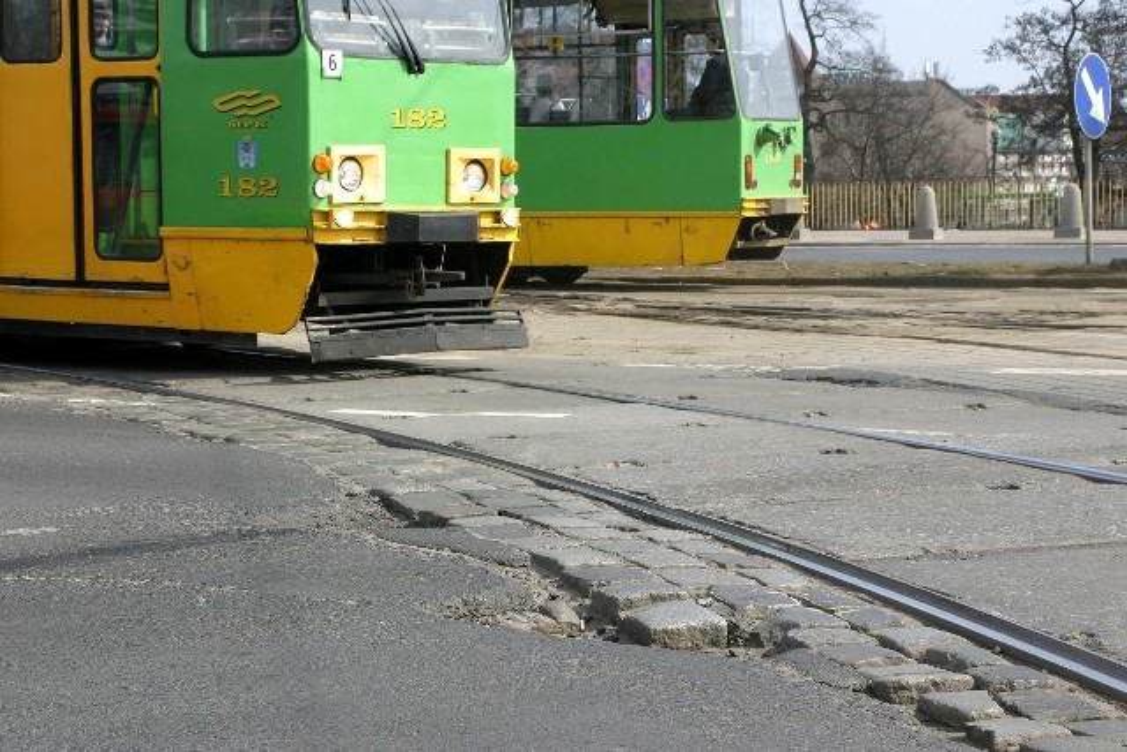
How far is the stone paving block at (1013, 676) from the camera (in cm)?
713.7
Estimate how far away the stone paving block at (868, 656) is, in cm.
753.4
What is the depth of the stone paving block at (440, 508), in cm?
1088.1
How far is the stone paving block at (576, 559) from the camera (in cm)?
942.9
